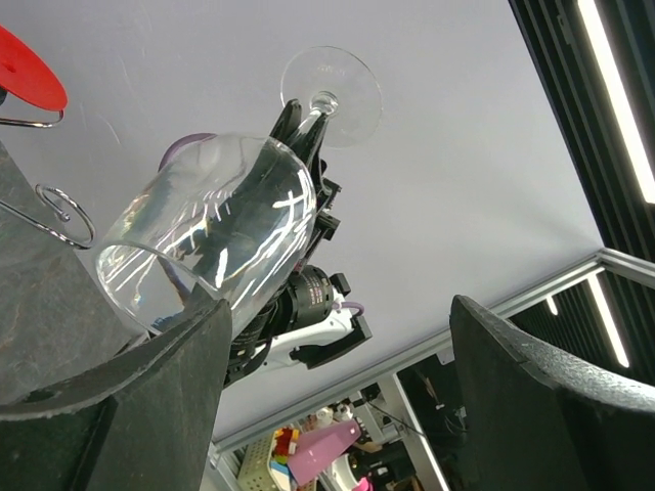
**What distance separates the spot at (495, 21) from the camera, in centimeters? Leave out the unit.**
79.6

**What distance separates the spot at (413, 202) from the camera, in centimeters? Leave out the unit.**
86.4

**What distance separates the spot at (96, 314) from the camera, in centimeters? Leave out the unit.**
81.2

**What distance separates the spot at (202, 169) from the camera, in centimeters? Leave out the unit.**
18.5

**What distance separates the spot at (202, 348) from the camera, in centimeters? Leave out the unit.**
11.2

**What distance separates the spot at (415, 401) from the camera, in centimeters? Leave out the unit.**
106.1

